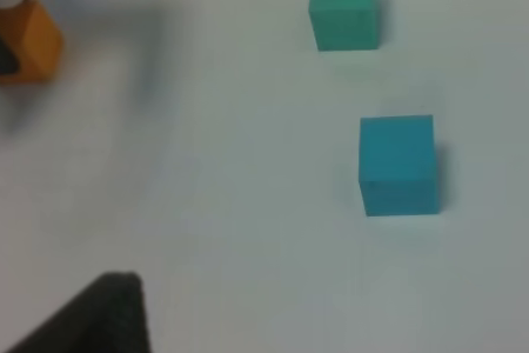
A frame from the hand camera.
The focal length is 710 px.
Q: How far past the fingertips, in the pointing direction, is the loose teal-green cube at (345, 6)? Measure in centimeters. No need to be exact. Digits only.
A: 32
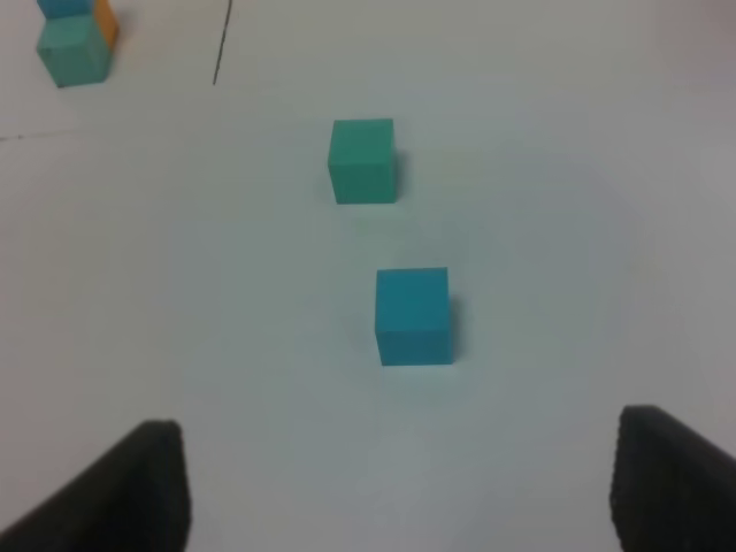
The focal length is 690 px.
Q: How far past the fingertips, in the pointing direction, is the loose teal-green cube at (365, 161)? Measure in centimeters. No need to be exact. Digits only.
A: 32
